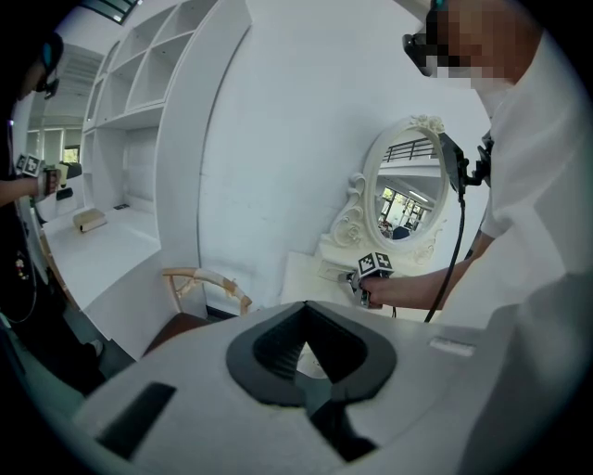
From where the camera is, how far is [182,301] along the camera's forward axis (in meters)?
0.628

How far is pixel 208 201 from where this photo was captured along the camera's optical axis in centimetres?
62.5

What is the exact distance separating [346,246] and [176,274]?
2.542 ft

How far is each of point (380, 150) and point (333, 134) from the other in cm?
21.1

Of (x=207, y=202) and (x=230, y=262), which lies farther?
(x=230, y=262)

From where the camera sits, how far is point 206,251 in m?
0.732

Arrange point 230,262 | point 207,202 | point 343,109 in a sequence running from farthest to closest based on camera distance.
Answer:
1. point 230,262
2. point 207,202
3. point 343,109

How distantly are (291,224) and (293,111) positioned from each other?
0.514m

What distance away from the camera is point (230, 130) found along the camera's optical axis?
1.649ft

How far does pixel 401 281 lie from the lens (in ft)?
0.968

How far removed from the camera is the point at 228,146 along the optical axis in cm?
53.0

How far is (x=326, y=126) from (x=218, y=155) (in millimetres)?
503

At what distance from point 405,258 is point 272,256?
0.803m

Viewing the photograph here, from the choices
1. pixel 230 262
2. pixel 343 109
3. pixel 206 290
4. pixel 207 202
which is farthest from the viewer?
pixel 206 290

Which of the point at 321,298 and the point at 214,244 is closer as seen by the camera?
the point at 321,298

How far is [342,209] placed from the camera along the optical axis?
2.087ft

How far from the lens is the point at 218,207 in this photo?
2.090 ft

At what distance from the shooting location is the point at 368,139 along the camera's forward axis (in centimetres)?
51.4

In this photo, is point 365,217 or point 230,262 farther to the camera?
point 230,262

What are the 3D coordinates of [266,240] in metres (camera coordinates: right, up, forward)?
(-0.164, -0.018, 0.704)

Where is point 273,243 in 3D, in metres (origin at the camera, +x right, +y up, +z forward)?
(-0.127, -0.033, 0.708)

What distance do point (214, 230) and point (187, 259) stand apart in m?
0.216

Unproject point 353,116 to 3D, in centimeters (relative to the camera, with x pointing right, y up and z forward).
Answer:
(24.1, 53.1, 47.8)
